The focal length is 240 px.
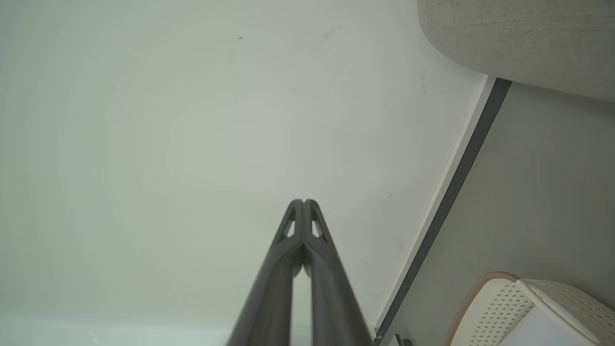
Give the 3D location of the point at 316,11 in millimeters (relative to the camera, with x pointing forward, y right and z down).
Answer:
(429, 19, -336)

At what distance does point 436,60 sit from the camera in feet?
1.558

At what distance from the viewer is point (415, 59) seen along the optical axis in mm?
474

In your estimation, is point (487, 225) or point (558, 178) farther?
point (487, 225)

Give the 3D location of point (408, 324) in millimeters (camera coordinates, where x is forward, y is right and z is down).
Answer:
(858, 381, 499)

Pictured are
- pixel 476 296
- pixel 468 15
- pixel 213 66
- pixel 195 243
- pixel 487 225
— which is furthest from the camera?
pixel 195 243

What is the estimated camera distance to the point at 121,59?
1.485ft

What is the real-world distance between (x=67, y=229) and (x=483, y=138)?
1.147m

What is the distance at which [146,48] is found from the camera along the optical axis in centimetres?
44.6

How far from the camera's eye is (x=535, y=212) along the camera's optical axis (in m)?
0.452

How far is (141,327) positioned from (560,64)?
1.300 meters

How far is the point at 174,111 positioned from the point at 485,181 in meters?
0.767

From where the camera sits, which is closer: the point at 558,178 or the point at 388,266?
the point at 558,178

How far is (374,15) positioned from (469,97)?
0.278m

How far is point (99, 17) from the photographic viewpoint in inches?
16.32

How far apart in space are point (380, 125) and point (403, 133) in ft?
0.202

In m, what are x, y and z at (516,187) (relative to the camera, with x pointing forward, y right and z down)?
(0.499, 0.464, -0.008)

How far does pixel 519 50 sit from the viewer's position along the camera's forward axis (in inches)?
7.86

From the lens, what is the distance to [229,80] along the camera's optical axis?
0.483 meters

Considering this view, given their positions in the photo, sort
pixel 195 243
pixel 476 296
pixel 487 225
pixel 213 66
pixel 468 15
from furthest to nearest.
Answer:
pixel 195 243 > pixel 487 225 > pixel 213 66 > pixel 476 296 > pixel 468 15

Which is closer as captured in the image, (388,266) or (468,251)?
(468,251)

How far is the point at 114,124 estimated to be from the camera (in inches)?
20.23

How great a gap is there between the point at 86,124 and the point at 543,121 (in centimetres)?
97.6
